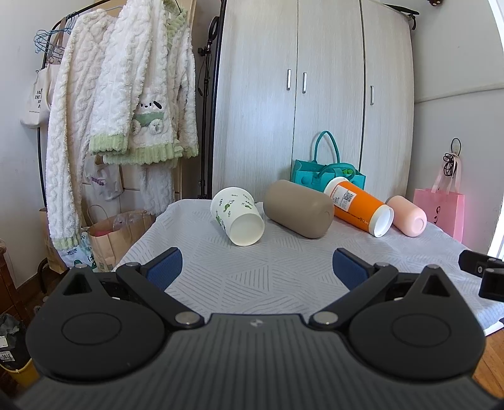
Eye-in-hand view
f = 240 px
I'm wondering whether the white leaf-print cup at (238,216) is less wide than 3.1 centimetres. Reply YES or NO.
NO
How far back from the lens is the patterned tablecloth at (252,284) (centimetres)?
24 centimetres
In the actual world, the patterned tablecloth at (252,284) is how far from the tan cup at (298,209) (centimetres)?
15 centimetres
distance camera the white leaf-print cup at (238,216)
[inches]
12 inches
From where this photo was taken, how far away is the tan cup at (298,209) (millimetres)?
355 millimetres
